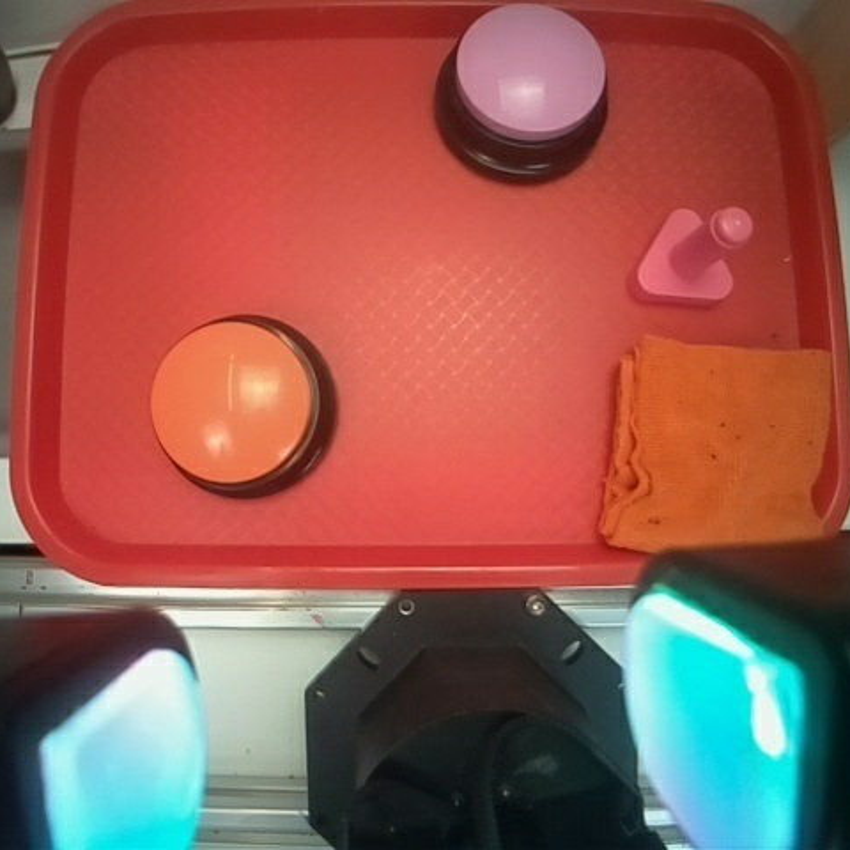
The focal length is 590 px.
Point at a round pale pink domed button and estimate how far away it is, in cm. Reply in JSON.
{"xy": [523, 75], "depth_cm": 26.3}
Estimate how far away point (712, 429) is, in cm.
28.1
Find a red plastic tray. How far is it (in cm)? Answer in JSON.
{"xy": [399, 530], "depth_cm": 28.4}
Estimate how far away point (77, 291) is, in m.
0.289
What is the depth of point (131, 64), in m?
0.296
